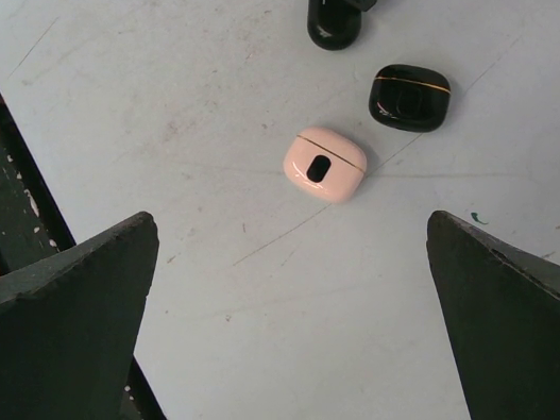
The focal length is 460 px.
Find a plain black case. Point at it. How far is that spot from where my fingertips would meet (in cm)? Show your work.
Where the fingertips would meet: at (289, 220), depth ≈ 14.9 cm
Plain black case: at (335, 24), depth ≈ 32.7 cm
Forward = object depth - fingertip depth = 32.7 - 14.9 = 17.8 cm
Right of the fingertips ≈ 3.2 cm
Down from the fingertips ≈ -11.8 cm
Total distance = √(forward² + right² + down²) = √(17.8² + 3.2² + (-11.8)²) = 21.6 cm
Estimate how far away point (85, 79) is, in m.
0.369
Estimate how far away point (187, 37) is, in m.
0.364
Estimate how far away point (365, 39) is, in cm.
34.4
